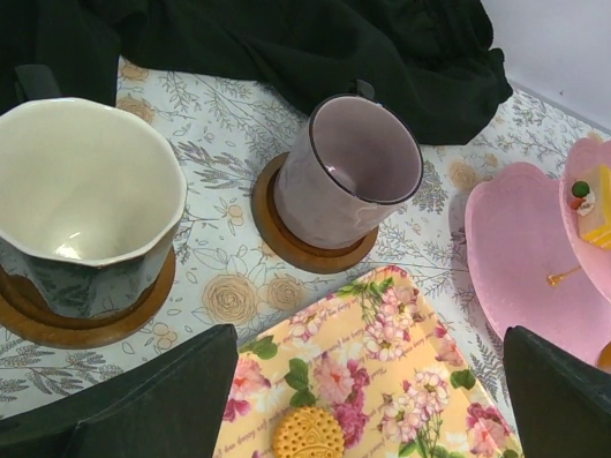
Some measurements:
If the yellow cake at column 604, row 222 and the mauve mug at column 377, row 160 traded places in a tray, with the yellow cake moving to where the mauve mug is, which way in the image would the yellow cake move, left or right? Answer: left
To carry something from the mauve mug over to the yellow cake, which direction in the camera image does the arm travel, left or right? Answer: right
